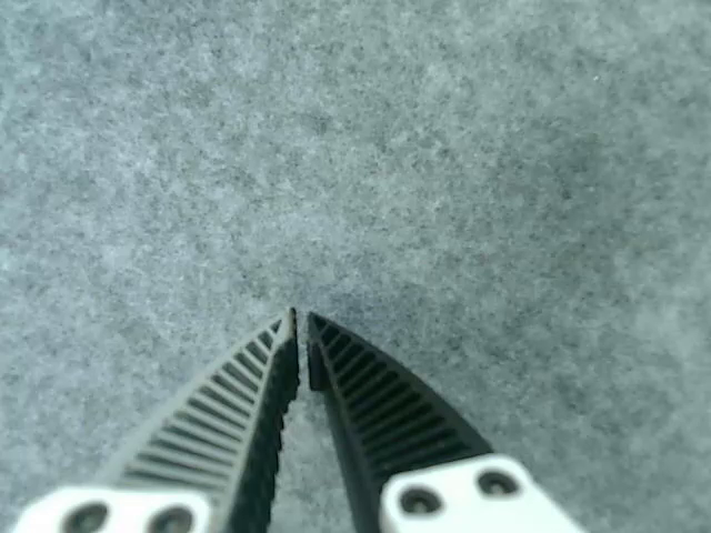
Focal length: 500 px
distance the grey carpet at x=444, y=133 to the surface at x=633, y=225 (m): 0.06
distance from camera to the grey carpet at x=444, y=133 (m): 0.13
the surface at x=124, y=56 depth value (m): 0.13
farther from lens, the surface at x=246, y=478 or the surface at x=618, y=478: surface at x=618, y=478
